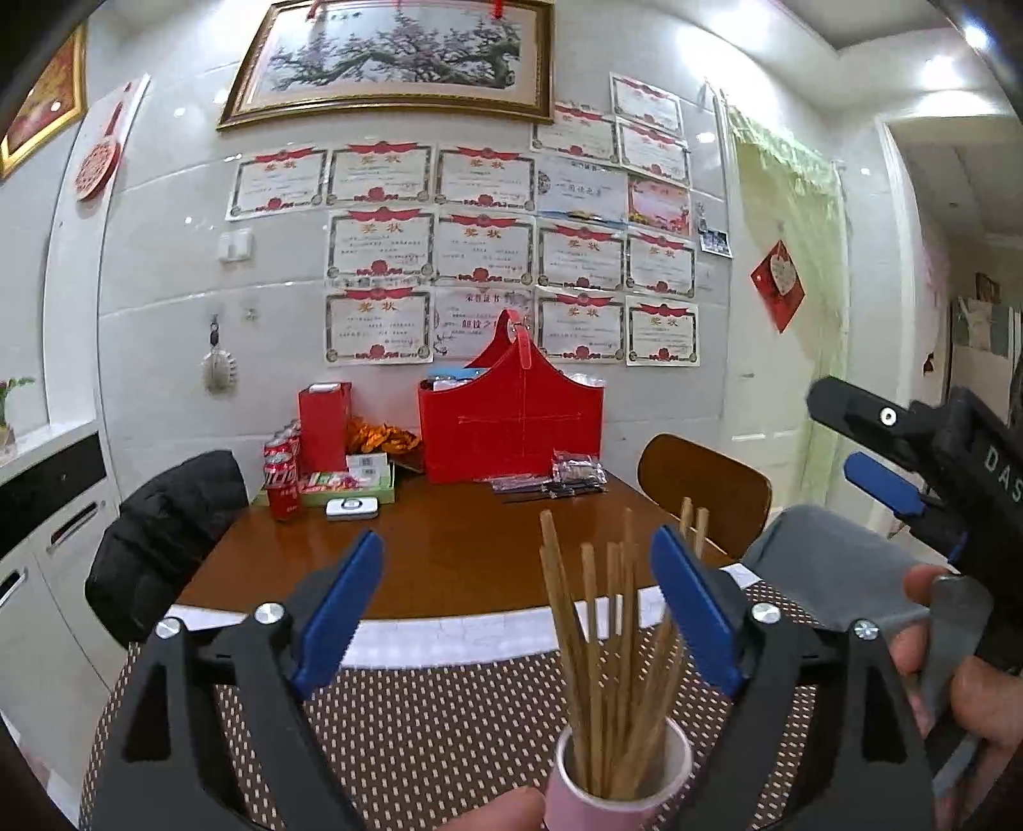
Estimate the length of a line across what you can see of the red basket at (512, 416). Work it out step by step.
Actual span ≈ 41.5 cm
Edges: (418, 401), (604, 390)
Apparent span = √((604 - 418)² + (401 - 390)²) = 186 px
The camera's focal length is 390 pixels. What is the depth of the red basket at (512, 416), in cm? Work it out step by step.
Depth = focal length · actual span / apparent span = 390 · 41.5 / 186 = 87.0 cm
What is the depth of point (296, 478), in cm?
62.9
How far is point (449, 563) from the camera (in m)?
0.544
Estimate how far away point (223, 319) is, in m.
0.785
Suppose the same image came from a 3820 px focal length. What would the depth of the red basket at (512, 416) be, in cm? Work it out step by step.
Depth = focal length · actual span / apparent span = 3820 · 41.5 / 186 = 852.3 cm
